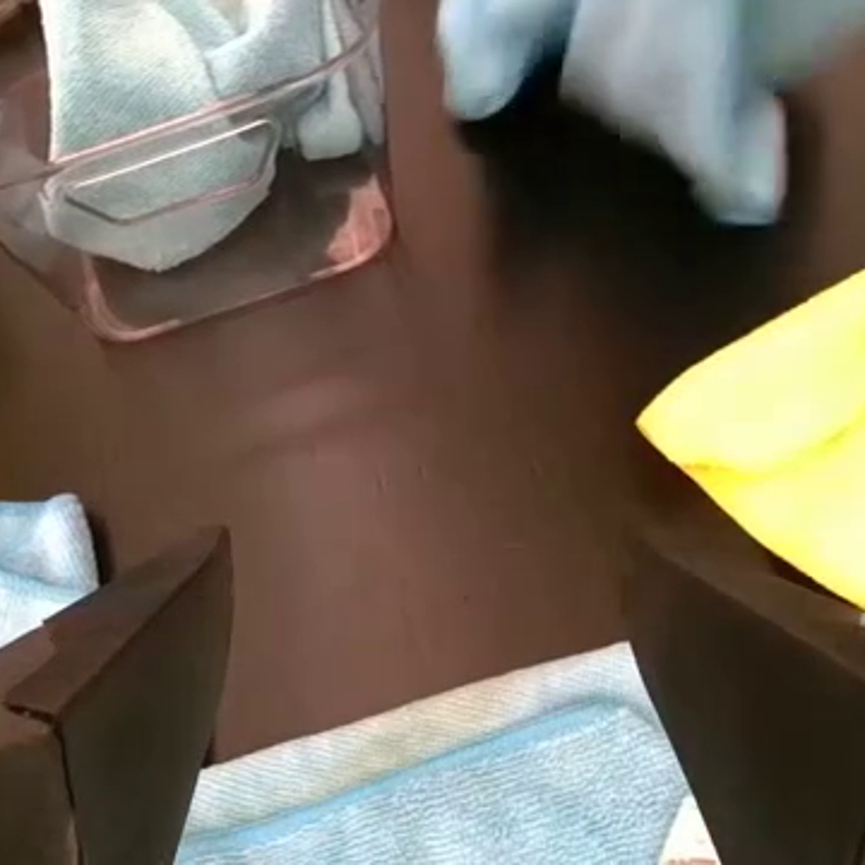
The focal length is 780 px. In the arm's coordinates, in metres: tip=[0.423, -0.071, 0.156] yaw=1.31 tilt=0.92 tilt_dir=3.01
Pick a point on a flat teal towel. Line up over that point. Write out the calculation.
Flat teal towel: pixel (424, 770)
Where the gripper would land: (479, 762)
Error right in the image ≈ -0.016 m
Error up in the image ≈ -0.002 m
Image right, in the arm's axes = (cos(yaw), sin(yaw)) = (cos(1.31), sin(1.31)) = (0.258, 0.966)
Image up, in the arm's axes = (-sin(yaw), cos(yaw)) = (-0.966, 0.258)
Move = error right × image right + error up × image up = -0.016 × (0.258, 0.966) + (-0.002) × (-0.966, 0.258) = (-0.002, -0.016) m
Target = tip + move = (0.423, -0.071) + (-0.002, -0.016) = (0.421, -0.087) m
Distance to move = √((-0.002)² + (-0.016)²) = 0.016 m
Already lined up (within 0.02 m)? 0.016 < 0.02, so yes
